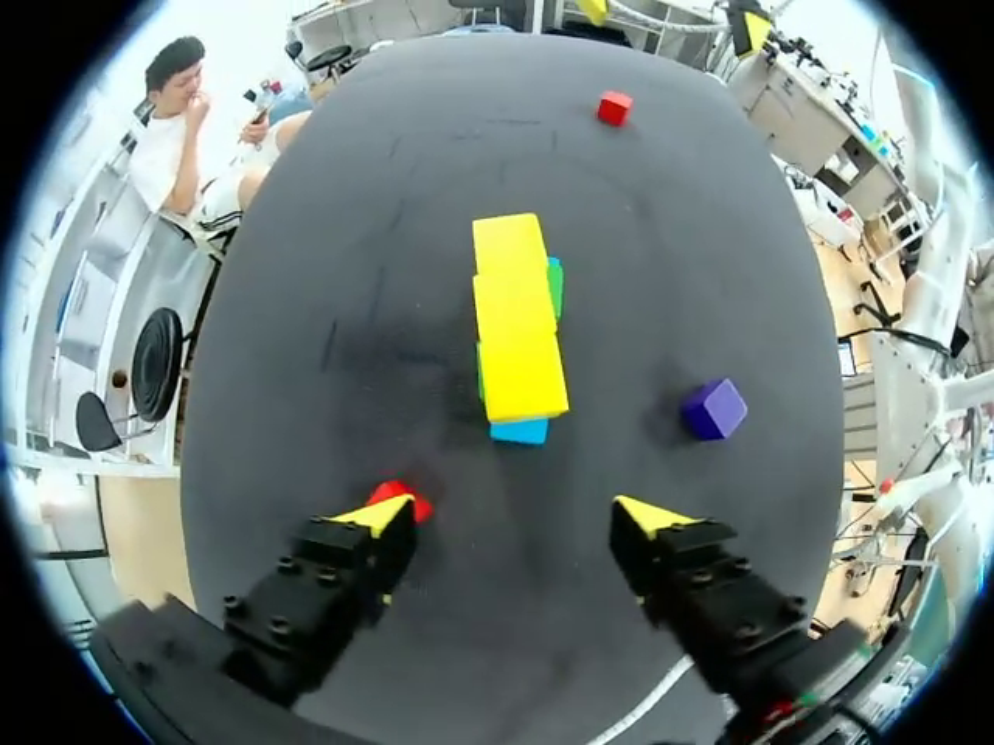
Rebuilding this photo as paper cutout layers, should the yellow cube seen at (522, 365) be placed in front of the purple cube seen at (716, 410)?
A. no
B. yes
B.
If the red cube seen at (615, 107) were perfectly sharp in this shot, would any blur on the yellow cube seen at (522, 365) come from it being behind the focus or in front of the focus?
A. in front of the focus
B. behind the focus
A.
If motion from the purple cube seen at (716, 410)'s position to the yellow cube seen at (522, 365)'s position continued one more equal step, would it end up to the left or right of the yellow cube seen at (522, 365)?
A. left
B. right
A.
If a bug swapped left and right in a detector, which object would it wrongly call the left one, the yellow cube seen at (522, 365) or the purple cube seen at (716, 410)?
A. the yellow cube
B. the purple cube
B.
